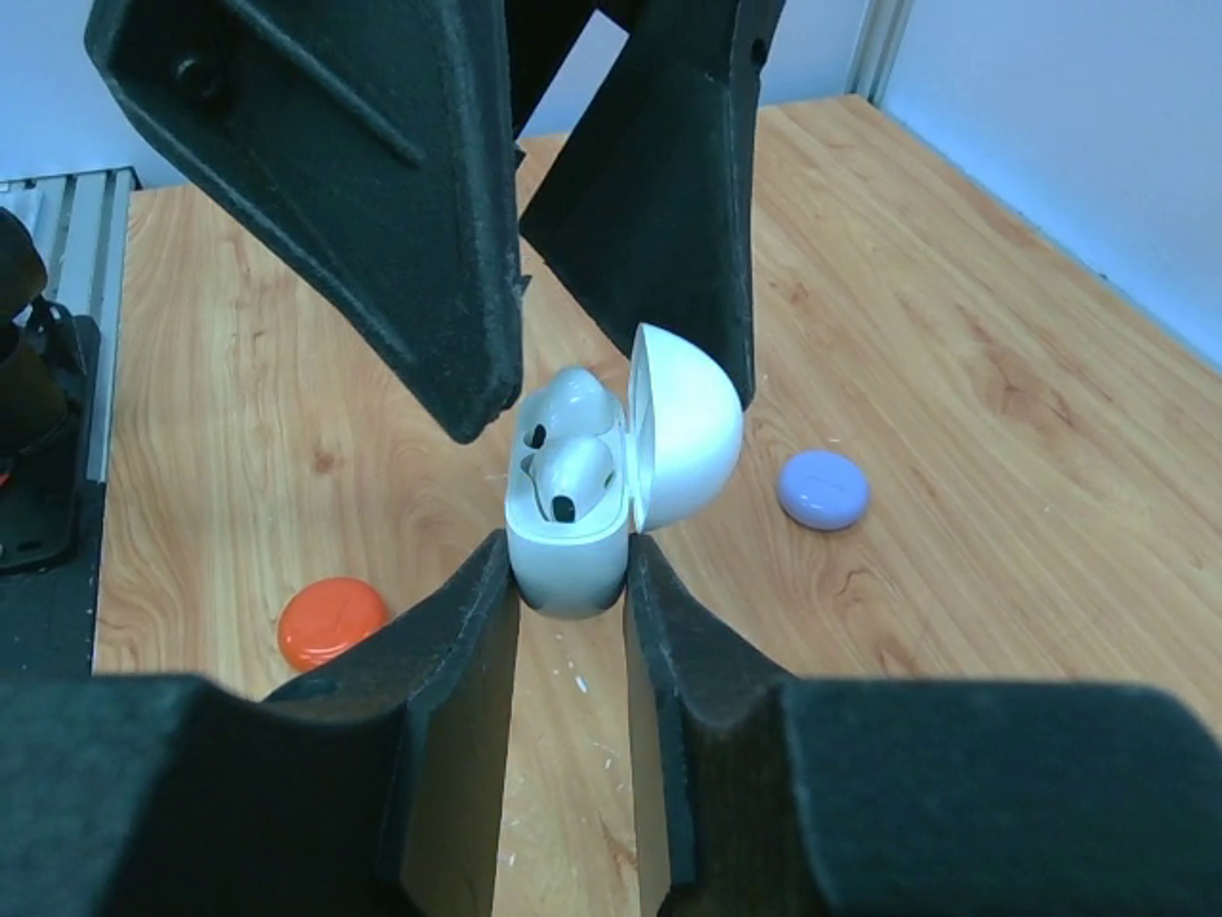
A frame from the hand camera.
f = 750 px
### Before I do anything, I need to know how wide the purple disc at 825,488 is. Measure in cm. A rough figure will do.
5

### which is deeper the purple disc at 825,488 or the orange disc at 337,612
purple disc

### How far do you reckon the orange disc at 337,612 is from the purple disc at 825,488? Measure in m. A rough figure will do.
0.26

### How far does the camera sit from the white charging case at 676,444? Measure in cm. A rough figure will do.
11

